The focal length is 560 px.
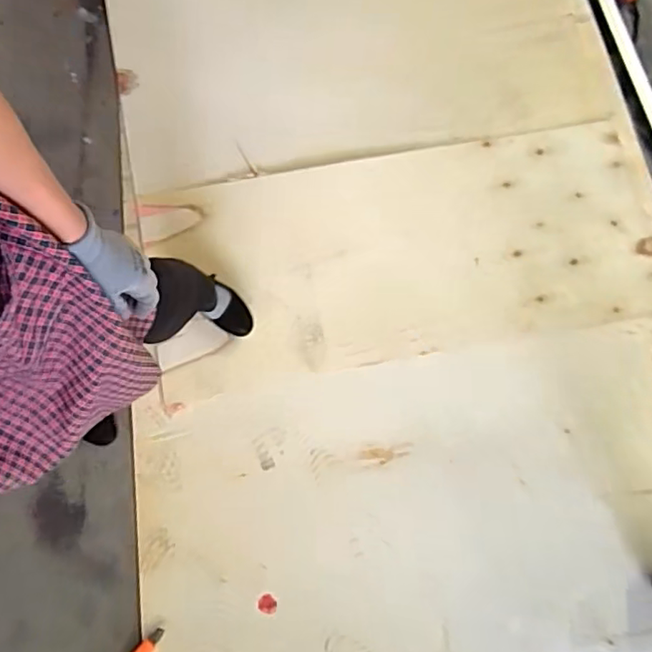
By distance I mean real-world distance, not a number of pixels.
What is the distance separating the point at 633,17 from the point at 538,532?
1376 millimetres

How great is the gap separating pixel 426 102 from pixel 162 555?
4.109ft

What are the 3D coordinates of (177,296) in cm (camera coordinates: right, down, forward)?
(-24.3, -4.9, 89.9)

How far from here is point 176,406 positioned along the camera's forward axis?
1.306 m

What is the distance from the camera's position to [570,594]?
1.375 meters

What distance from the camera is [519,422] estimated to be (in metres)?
1.376

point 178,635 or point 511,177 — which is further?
point 511,177

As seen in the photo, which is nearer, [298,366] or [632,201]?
[298,366]

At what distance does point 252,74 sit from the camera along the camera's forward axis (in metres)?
1.458

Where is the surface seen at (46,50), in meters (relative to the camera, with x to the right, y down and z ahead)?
(-0.740, -0.729, 1.377)

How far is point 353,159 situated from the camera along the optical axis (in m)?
1.406

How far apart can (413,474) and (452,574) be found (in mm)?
232

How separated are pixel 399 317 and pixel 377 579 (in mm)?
586

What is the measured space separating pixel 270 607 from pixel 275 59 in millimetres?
1341

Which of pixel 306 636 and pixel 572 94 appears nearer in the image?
pixel 306 636

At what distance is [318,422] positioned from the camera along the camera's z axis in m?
1.331

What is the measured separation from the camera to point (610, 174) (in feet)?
4.894

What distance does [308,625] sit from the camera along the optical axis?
1290 mm

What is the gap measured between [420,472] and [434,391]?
187 mm

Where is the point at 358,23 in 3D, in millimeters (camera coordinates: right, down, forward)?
(88, -818, 1459)

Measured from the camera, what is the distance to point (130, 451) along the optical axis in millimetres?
1292
